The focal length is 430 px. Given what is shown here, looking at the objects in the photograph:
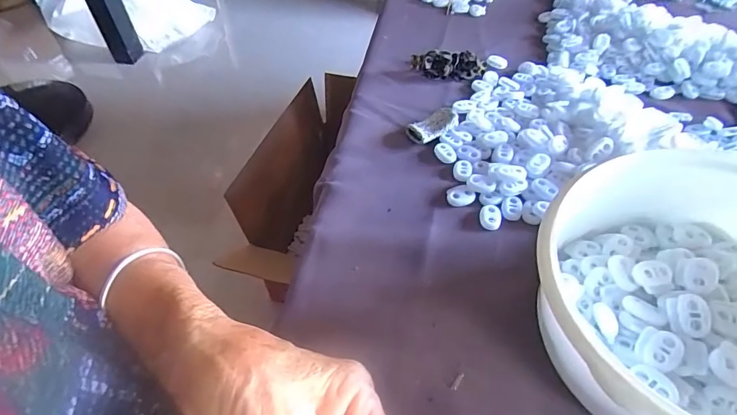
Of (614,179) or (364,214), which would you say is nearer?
(614,179)

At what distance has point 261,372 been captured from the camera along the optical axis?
177 millimetres

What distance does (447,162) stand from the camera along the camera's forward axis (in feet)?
1.19

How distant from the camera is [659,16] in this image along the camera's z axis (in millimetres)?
440

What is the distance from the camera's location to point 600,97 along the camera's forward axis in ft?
1.23

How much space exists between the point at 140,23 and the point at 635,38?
1.66 metres

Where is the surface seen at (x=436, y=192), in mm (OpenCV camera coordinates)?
(54, -12, 340)

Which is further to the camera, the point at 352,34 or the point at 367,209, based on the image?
the point at 352,34

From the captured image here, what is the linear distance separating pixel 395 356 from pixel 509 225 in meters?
0.13

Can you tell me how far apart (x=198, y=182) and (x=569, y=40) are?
1155 millimetres

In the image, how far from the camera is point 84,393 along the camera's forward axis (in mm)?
180

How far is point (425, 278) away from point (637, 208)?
0.14 metres

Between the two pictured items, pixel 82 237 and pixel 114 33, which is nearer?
pixel 82 237

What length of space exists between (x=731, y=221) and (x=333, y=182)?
0.27 meters

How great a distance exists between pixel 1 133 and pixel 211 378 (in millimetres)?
160

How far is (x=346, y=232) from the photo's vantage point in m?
0.32

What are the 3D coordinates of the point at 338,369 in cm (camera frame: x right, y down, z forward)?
(-1.4, 7.4, 19.6)

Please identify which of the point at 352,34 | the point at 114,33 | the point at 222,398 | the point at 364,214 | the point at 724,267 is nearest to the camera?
the point at 222,398

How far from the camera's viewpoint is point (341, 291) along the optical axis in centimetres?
28.4

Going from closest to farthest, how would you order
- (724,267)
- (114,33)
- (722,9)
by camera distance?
1. (724,267)
2. (722,9)
3. (114,33)

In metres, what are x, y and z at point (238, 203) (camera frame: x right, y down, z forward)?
(-0.199, -0.007, 0.650)

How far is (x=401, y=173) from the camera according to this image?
0.36 metres

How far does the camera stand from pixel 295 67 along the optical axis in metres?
1.83
